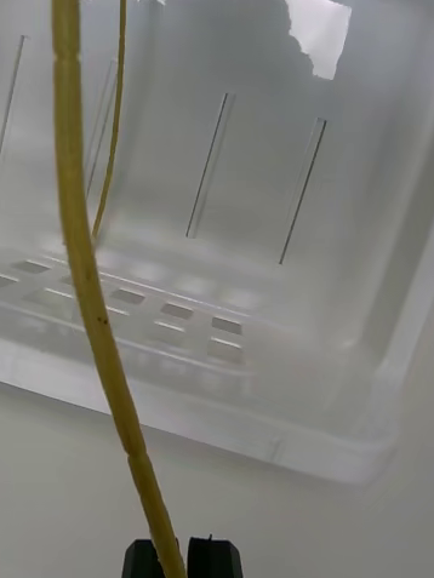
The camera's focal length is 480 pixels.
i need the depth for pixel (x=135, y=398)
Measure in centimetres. 15.0
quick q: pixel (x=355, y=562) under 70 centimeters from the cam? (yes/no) Yes.
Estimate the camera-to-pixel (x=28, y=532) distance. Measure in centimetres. 28.3
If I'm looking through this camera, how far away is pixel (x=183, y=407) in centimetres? 15.0
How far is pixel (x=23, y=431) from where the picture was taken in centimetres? 27.5
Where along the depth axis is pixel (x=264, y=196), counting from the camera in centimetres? 24.9
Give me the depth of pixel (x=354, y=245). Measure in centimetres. 25.1
